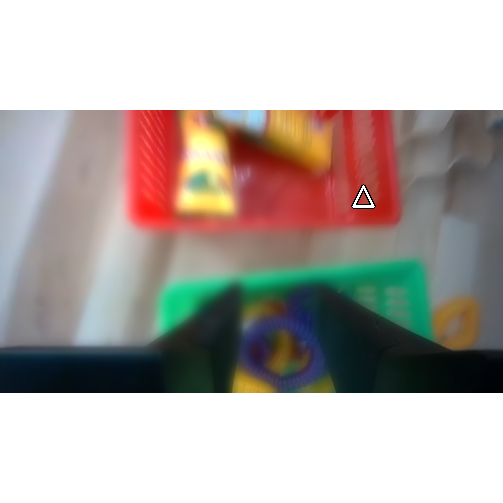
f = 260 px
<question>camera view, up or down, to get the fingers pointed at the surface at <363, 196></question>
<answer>Up, as the camera sees it.</answer>
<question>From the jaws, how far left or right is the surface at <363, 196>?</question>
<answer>Best guess: 6.5 cm to the right.</answer>
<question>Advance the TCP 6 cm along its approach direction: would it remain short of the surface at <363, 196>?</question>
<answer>Yes.</answer>
